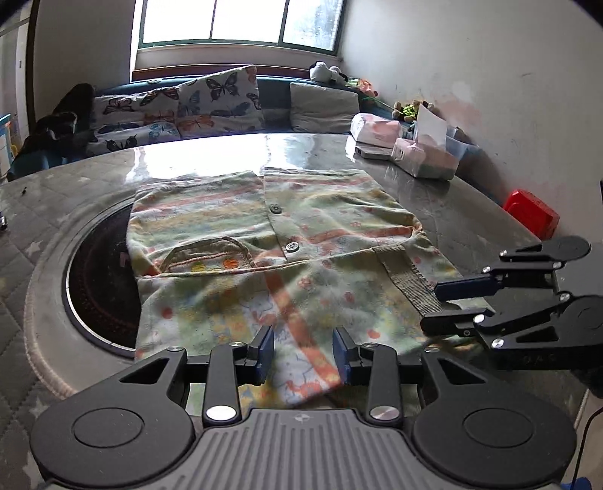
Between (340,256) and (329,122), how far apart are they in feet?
6.257

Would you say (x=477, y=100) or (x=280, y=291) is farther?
(x=477, y=100)

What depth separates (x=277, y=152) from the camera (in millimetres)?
470

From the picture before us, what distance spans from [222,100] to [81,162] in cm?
146.2

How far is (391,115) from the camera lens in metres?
1.928

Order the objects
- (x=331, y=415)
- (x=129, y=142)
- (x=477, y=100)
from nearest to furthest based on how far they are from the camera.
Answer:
(x=331, y=415) < (x=129, y=142) < (x=477, y=100)

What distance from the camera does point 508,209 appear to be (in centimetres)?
118.2

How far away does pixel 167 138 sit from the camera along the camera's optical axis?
1.358 metres

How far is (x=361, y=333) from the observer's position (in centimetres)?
18.3

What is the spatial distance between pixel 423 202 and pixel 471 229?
0.289 feet

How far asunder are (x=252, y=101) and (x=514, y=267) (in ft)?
6.235

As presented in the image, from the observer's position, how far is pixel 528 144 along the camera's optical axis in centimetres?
117.7

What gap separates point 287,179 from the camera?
0.367 meters

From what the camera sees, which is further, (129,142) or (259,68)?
(259,68)

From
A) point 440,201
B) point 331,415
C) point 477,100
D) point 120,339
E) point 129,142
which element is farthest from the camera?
point 477,100

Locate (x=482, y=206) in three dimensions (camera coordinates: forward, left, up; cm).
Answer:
(46.2, -35.2, 11.7)

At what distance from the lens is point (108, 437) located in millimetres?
41

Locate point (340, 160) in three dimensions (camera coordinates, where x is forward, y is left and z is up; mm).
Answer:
(480, -67, 190)

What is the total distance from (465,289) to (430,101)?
7.141 ft

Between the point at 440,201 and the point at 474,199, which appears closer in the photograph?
the point at 440,201

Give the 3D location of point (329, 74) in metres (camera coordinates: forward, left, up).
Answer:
(1.885, -0.208, 1.554)

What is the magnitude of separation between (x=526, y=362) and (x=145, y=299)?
9.67 inches

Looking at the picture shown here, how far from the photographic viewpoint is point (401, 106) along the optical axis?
190.7 centimetres
